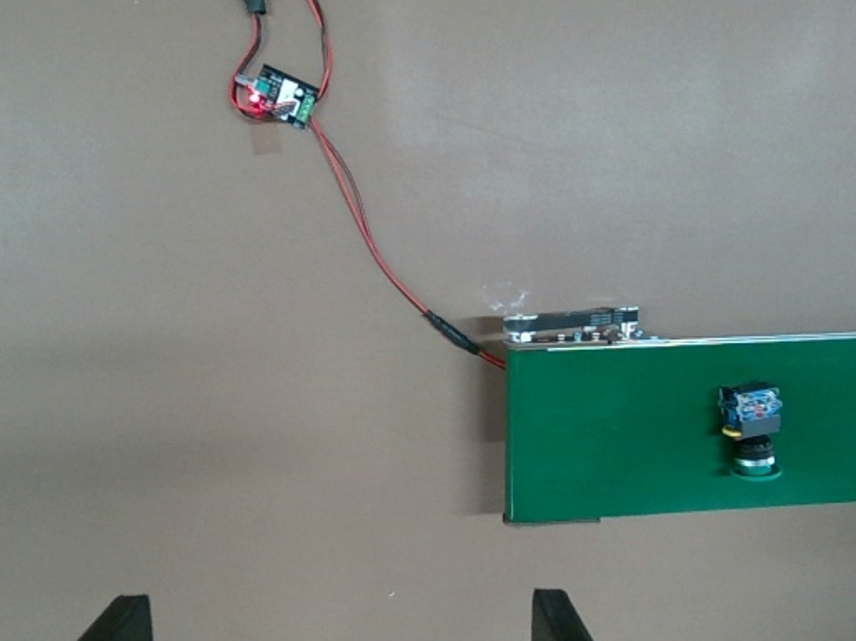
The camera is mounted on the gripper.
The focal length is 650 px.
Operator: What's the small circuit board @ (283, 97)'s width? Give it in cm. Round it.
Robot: roughly 3 cm
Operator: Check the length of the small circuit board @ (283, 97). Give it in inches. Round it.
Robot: 2 in.
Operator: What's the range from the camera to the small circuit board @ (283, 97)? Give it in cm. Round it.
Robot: That's 52 cm.
